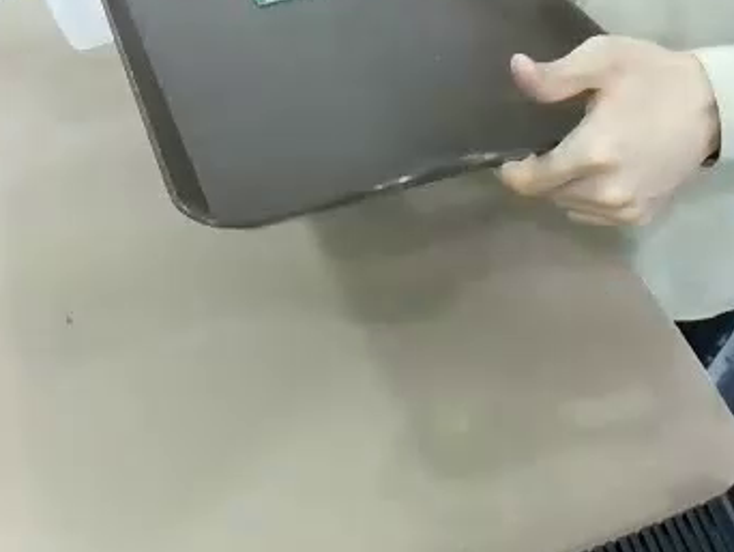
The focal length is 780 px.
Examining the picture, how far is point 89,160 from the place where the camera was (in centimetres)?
66.5

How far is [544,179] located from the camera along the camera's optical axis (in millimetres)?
384

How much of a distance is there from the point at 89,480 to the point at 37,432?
0.058 meters

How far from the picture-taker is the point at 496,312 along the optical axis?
1.750 feet

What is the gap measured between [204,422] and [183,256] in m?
0.149

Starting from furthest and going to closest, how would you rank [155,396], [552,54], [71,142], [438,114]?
1. [71,142]
2. [155,396]
3. [552,54]
4. [438,114]

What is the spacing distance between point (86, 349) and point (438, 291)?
260 mm

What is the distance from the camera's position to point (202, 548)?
1.421 feet

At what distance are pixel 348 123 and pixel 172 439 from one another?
234mm

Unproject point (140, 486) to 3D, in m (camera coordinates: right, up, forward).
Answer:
(-0.144, -0.134, 0.461)

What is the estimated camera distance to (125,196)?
63.0 cm

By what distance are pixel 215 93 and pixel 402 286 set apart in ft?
0.656

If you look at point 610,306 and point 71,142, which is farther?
point 71,142

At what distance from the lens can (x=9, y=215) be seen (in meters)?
0.628

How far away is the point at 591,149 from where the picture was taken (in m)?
0.363

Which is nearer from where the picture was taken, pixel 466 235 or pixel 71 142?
pixel 466 235

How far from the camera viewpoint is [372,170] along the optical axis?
15.01 inches

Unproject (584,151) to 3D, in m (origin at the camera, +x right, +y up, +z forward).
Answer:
(0.107, 0.062, 0.365)

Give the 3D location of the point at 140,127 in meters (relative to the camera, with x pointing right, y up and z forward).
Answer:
(-0.207, 0.142, 0.687)

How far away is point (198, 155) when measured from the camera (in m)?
0.392

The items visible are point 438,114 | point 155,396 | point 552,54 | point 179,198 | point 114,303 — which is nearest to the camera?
point 179,198

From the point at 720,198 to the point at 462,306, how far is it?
0.217 meters

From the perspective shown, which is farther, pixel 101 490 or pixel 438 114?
pixel 101 490
